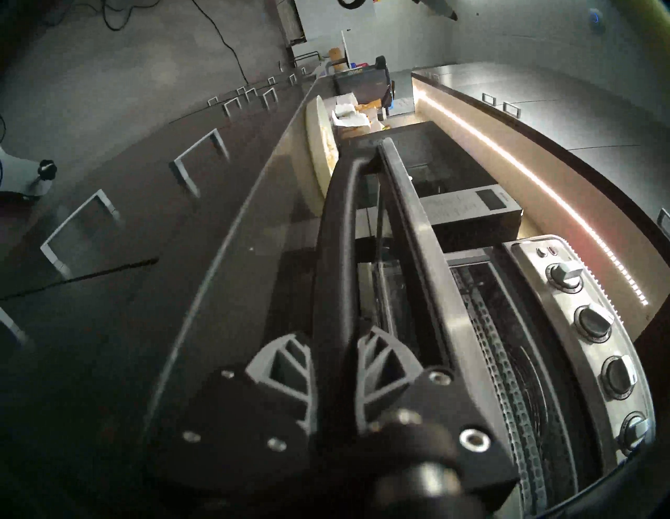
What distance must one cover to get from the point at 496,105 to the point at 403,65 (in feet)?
14.156

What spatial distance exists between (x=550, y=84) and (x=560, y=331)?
4.954 feet

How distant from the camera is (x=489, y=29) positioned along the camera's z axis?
2.676 m

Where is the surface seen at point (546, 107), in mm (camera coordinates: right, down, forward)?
(811, -551, 789)

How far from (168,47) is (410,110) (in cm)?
199.5

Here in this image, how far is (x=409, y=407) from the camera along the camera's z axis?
0.202 feet

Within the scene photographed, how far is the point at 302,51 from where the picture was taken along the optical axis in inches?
159.25

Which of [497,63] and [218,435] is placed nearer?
[218,435]

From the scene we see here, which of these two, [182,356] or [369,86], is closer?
[182,356]

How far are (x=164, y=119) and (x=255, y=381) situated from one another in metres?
1.562

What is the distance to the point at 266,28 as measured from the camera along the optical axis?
300.4 cm

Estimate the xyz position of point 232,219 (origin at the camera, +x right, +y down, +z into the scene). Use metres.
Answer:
(-0.051, -0.018, 0.127)

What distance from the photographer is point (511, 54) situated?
2.455 metres

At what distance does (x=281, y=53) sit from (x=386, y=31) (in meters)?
1.917

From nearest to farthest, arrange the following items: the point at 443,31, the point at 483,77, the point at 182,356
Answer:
1. the point at 182,356
2. the point at 483,77
3. the point at 443,31

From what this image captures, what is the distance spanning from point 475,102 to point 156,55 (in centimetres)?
162.5

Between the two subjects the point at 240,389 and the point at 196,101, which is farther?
the point at 196,101

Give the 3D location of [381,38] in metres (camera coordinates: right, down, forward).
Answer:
(0.867, -3.764, 3.961)

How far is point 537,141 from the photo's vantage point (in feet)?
2.215

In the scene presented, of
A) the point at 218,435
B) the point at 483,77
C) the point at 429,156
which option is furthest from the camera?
the point at 483,77

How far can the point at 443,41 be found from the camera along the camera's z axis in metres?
3.875

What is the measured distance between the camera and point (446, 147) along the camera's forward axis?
1.931 feet

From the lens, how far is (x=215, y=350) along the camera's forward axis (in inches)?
3.62
